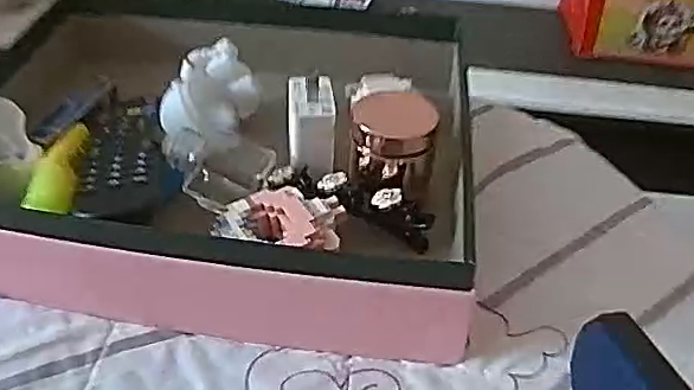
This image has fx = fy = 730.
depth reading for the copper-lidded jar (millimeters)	363
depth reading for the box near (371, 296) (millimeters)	286
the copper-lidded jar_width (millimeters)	42
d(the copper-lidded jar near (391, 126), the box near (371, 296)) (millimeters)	104
